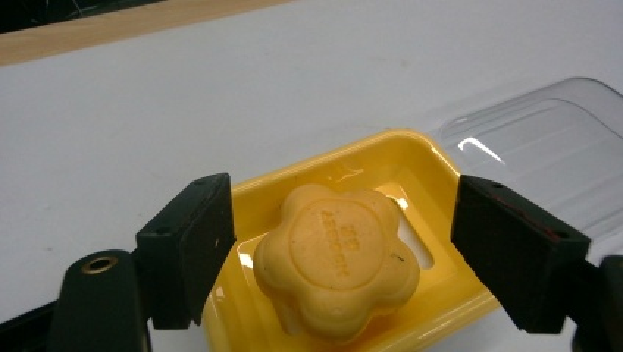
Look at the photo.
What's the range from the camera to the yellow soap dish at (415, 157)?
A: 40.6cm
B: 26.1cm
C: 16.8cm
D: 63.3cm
C
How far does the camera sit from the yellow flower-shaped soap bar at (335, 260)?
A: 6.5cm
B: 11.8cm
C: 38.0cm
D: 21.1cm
B
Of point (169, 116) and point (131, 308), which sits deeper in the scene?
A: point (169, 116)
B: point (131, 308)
A
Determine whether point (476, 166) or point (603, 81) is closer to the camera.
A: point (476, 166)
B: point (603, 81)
A
